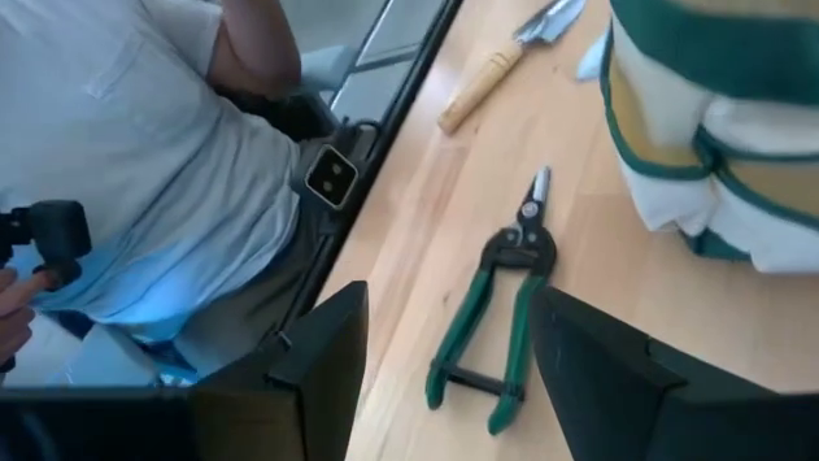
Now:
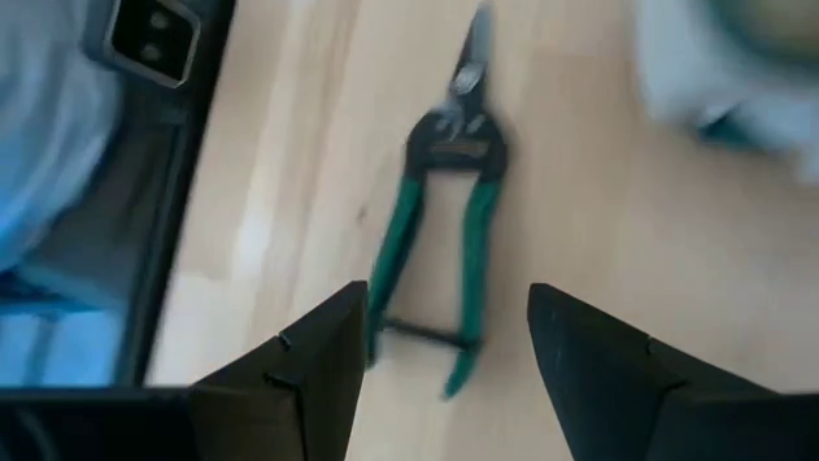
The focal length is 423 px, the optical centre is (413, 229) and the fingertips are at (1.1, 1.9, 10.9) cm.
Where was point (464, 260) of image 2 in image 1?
[514, 329]
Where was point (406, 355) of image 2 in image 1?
[464, 405]
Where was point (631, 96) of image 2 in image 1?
[639, 224]
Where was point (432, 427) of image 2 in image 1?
out of view
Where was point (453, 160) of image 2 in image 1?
[515, 260]
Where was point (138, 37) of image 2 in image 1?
[323, 177]
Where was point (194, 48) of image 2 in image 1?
[352, 186]
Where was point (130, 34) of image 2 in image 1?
[319, 176]
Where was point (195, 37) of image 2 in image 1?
[354, 179]
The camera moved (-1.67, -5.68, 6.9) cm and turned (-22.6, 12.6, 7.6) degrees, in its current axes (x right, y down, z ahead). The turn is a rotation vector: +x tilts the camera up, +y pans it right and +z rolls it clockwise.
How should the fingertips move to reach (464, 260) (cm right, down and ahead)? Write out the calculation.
Same point in image 1: (514, 329)
Lens distortion: small
Without the rotation = (514, 329) rotated by (22.6, -12.6, -7.6) degrees = (419, 152)
Shift in y = 152 − 260 = -108 px
Pixels from centre = 152 − 229 = -77 px
Depth = (focal length × move down − pixels from centre × move ahead) / shift = (423 × (-5.68) − (-77) × 6.9) / (-108) = (-2402.64 − (-531.3)) / (-108) = -1871.34 / (-108) = 17.3 cm
Right of the camera = (x − centre x) × depth / focal length = (464 − 413) × 17.3 / 423 = 2.1 cm
Down from the camera = (y − centre y) × depth / focal length = (260 − 229) × 17.3 / 423 = 1.3 cm
From the fingertips = (right, down, depth) − fingertips = (2.1, 1.3, 17.3) − (1.1, 1.9, 10.9) = (1.0, -0.6, 6.4) cm
Would closing now pinch that exact spot? no
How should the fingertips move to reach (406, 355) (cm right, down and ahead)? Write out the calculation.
Same point in image 1: (464, 405)
Lens distortion: small
Without the rotation = (464, 405) rotated by (22.6, -12.6, -7.6) degrees = (380, 227)
Shift in y = 227 − 355 = -128 px
Pixels from centre = 227 − 229 = -2 px
Depth = (focal length × move down − pixels from centre × move ahead) / shift = (423 × (-5.68) − (-2) × 6.9) / (-128) = (-2402.64 − (-13.8)) / (-128) = -2388.84 / (-128) = 18.7 cm
Right of the camera = (x − centre x) × depth / focal length = (406 − 413) × 18.7 / 423 = -0.3 cm
Down from the camera = (y − centre y) × depth / focal length = (355 − 229) × 18.7 / 423 = 5.6 cm
From the fingertips = (right, down, depth) − fingertips = (-0.3, 5.6, 18.7) − (1.1, 1.9, 10.9) = (-1.4, 3.7, 7.8) cm
Would closing now pinch that exact spot? no
